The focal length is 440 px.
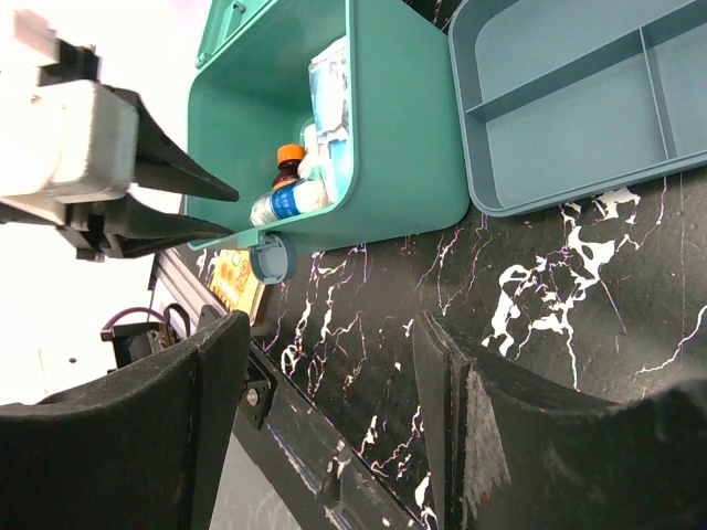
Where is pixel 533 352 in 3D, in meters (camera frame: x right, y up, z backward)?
(0.115, -0.054, -0.278)

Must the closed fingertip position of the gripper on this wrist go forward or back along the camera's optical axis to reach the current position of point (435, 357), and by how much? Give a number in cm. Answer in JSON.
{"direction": "back", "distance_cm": 4.0}

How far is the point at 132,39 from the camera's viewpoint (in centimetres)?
59.8

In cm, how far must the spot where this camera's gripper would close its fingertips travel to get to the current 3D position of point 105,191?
10.5

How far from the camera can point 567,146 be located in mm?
266

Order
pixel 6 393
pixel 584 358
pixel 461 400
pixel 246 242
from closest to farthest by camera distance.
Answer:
pixel 461 400 < pixel 584 358 < pixel 246 242 < pixel 6 393

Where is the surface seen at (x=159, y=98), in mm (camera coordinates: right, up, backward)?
(-292, 256, -647)

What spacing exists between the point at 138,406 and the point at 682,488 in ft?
0.23

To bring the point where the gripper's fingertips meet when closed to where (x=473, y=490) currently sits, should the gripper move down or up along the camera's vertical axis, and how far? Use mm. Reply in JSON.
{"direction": "down", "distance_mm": 24}

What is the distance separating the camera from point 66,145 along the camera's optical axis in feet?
0.52

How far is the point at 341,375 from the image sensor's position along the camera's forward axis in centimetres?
40.8

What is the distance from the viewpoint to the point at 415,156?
10.46 inches

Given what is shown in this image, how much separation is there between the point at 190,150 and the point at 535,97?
0.28 meters

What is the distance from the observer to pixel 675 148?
22.6cm

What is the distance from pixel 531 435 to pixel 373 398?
0.34m

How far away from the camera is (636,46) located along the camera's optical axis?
235 mm

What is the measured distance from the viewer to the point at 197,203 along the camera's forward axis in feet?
1.27

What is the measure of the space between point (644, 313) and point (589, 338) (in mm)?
33

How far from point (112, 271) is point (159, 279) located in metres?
0.07

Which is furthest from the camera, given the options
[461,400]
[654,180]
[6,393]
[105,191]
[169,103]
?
[169,103]

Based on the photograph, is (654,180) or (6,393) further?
(6,393)

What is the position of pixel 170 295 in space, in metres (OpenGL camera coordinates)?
(-0.305, -0.044, -0.718)

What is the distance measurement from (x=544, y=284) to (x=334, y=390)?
0.736ft

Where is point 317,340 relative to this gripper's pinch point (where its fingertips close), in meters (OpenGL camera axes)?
(-0.029, -0.055, -0.287)

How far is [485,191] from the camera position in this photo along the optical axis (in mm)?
290

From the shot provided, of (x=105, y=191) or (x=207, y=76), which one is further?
(x=207, y=76)

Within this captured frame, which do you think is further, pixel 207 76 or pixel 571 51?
pixel 207 76
